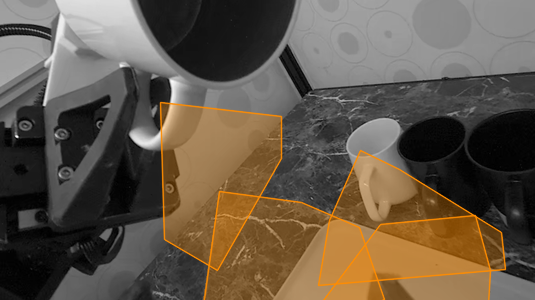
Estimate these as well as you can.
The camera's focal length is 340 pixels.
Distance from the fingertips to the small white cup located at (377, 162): 0.39 metres.
